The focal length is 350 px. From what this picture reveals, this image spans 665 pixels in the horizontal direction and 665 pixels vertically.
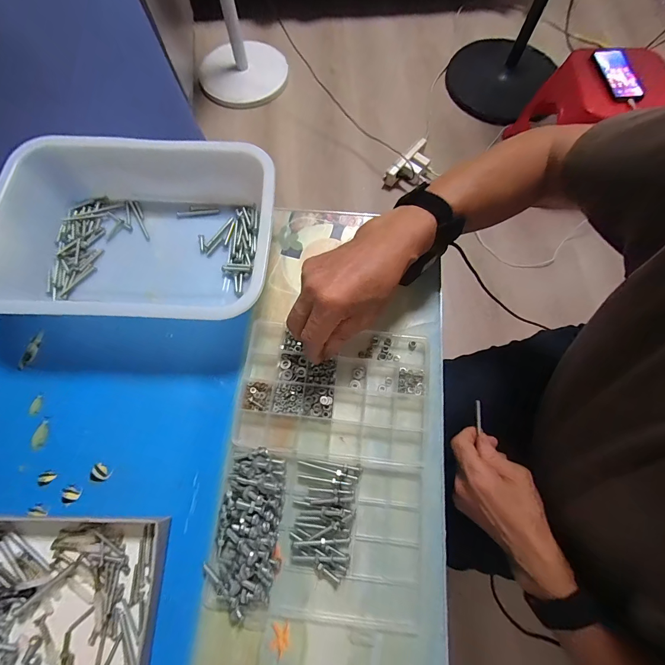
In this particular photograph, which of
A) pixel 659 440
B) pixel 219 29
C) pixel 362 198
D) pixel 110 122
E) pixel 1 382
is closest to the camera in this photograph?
pixel 659 440

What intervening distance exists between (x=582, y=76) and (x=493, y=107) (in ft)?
0.936

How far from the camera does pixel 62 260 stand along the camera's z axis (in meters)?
0.402

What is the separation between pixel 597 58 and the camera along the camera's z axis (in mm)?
852

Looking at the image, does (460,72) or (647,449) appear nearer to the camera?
(647,449)

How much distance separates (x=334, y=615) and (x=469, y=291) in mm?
753

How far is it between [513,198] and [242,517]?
0.390 meters

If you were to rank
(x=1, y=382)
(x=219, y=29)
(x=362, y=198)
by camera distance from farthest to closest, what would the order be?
(x=219, y=29)
(x=362, y=198)
(x=1, y=382)

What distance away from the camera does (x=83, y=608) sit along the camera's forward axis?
0.962ft

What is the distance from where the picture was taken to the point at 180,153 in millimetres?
387

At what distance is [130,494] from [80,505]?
0.042 meters

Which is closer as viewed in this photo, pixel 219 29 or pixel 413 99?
pixel 413 99

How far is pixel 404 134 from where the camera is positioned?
1141 mm

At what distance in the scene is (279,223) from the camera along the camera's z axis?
0.432m

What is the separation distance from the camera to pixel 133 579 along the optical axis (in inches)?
11.98

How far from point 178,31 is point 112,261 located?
1.212 m

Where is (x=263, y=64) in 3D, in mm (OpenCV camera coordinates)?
(-234, -908, 1178)

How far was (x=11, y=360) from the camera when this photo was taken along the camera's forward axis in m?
0.370

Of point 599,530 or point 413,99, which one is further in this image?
point 413,99

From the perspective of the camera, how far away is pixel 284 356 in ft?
1.219

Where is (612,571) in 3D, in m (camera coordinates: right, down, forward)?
(0.225, 0.192, 0.280)

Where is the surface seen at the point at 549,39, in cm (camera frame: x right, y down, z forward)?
(80.4, -108.5, 128.8)

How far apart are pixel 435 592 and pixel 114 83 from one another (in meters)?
0.945
